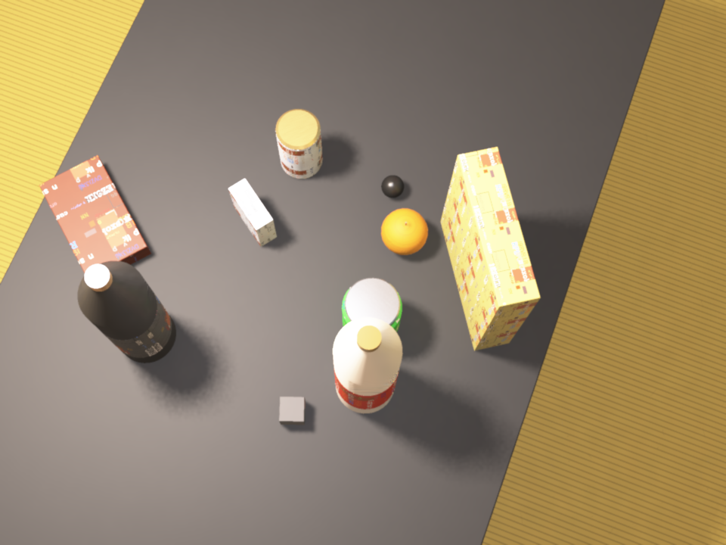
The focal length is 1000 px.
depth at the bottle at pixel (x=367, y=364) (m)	1.2
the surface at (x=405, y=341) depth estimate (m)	1.5
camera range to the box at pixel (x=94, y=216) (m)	1.5
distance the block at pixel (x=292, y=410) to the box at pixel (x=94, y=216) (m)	0.4
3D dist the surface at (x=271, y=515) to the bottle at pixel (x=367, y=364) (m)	0.3
